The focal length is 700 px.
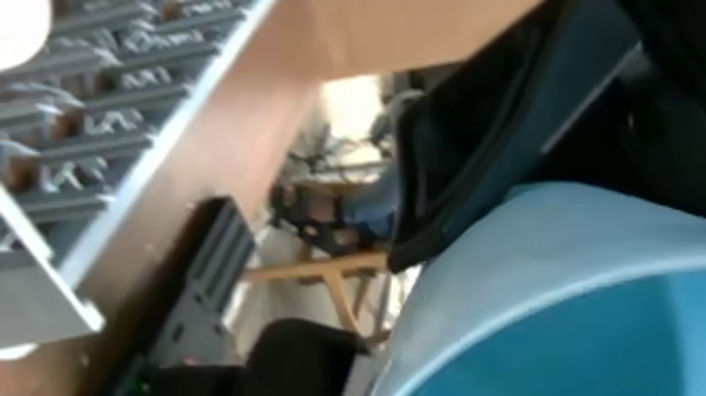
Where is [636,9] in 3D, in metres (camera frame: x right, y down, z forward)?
(0.069, -0.046, 0.166)

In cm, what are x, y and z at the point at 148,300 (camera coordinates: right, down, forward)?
(-15.0, 7.6, 52.1)

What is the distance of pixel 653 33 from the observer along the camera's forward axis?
16.3 cm

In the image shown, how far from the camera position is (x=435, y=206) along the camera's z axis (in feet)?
0.445

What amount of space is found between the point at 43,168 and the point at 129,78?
0.102 metres

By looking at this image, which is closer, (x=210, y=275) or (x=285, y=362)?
(x=285, y=362)

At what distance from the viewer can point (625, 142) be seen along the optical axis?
0.547 ft

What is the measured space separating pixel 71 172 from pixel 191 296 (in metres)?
0.142

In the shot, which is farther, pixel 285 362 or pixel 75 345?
pixel 75 345

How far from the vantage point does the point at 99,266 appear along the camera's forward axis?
1.569 feet

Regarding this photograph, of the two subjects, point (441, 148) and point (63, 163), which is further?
point (63, 163)

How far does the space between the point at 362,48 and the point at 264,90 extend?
21.1 centimetres

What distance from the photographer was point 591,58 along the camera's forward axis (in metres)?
0.146

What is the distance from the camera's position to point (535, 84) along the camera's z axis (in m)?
0.137

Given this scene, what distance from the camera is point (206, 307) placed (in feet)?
1.807

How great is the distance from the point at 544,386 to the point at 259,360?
29.6cm

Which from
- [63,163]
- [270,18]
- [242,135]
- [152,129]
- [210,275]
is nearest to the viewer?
[63,163]

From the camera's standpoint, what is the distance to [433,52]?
2.875 ft

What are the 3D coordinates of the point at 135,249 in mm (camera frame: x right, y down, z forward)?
(-157, 38, 515)

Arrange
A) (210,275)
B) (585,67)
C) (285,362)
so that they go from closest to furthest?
(585,67)
(285,362)
(210,275)

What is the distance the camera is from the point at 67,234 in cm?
40.5

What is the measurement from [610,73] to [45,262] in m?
0.247

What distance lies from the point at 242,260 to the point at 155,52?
19.3 centimetres
